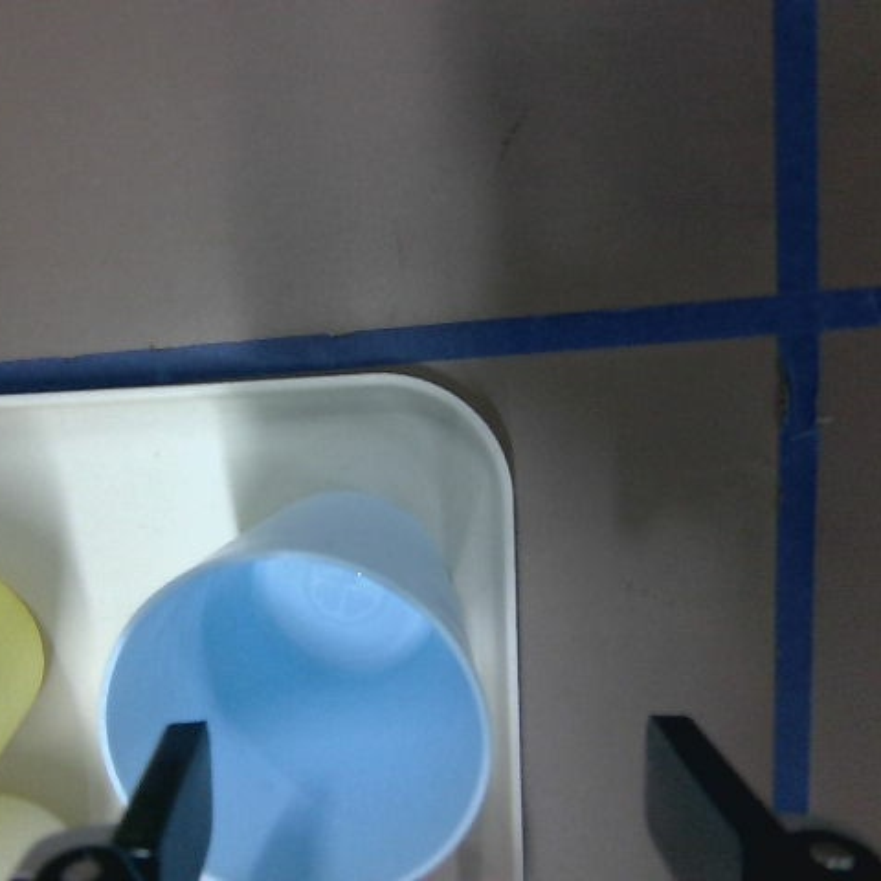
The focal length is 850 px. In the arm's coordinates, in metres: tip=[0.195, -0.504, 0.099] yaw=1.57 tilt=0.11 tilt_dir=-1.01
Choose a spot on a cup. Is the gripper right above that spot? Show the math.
Cup: pixel (314, 643)
Going straight down, the gripper lands at: (433, 590)
Offset right in the picture ≈ -0.034 m
Offset up in the picture ≈ -0.014 m
Picture right, in the arm's axes = (cos(yaw), sin(yaw)) = (cos(1.57), sin(1.57)) = (0.001, 1.000)
Picture up, in the arm's axes = (-sin(yaw), cos(yaw)) = (-1.000, 0.001)
Move = offset right × picture right + offset up × picture up = -0.034 × (0.001, 1.000) + (-0.014) × (-1.000, 0.001) = (0.014, -0.034) m
Target = tip + move = (0.195, -0.504) + (0.014, -0.034) = (0.209, -0.538) m
Distance to move = √(0.014² + (-0.034)²) = 0.037 m
Lined up (within 0.02 m)? 0.037 ≥ 0.02, so no
